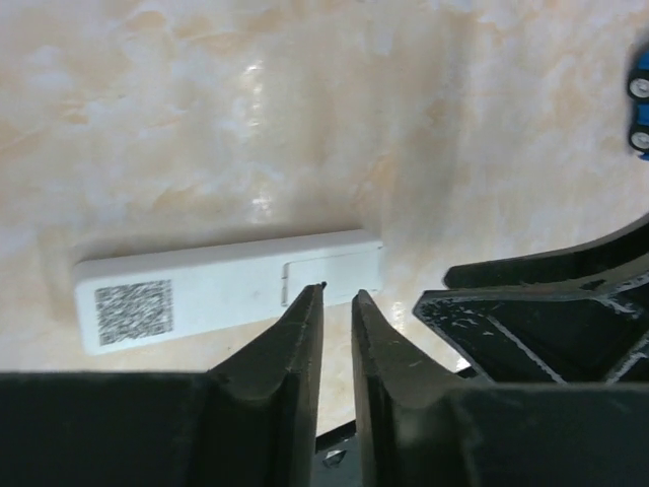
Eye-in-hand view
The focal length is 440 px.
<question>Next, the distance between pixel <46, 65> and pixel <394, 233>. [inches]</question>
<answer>7.5 inches</answer>
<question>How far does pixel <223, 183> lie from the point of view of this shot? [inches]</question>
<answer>8.0 inches</answer>
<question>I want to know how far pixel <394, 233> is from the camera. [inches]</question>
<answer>10.6 inches</answer>
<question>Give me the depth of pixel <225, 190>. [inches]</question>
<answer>8.1 inches</answer>
